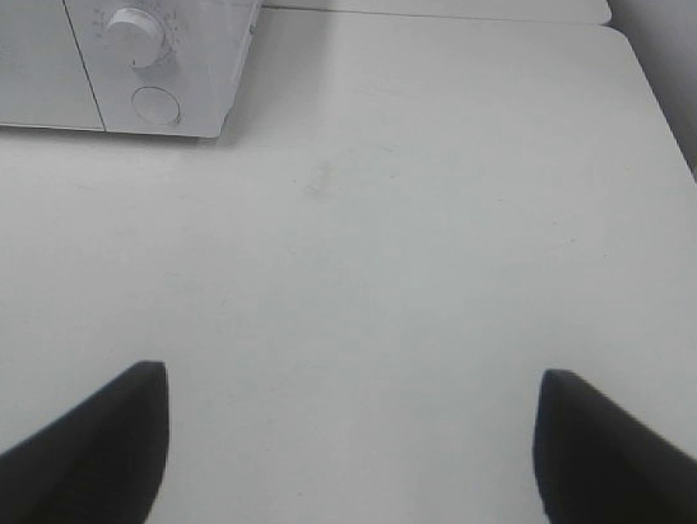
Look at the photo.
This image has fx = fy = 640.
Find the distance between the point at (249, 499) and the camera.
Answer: around 0.350 metres
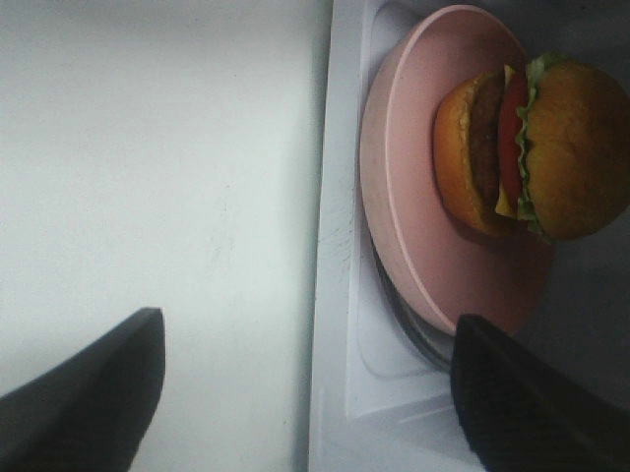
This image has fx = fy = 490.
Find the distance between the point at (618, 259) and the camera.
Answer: around 0.366 metres
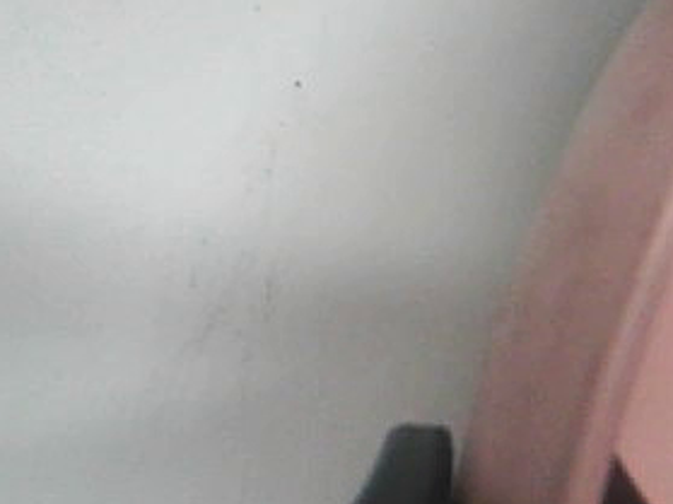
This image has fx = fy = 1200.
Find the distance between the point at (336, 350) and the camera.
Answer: around 0.188 metres
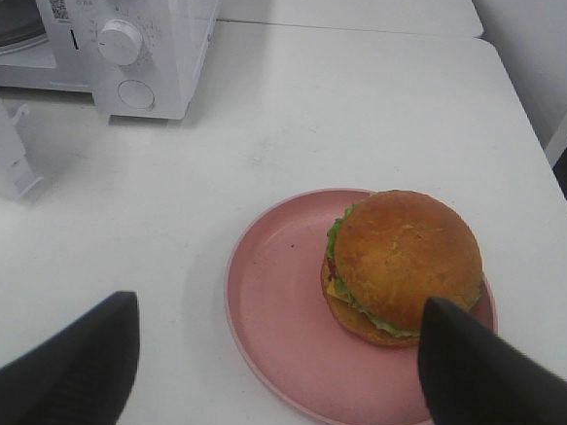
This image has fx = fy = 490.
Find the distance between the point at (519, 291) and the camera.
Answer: around 0.412 metres
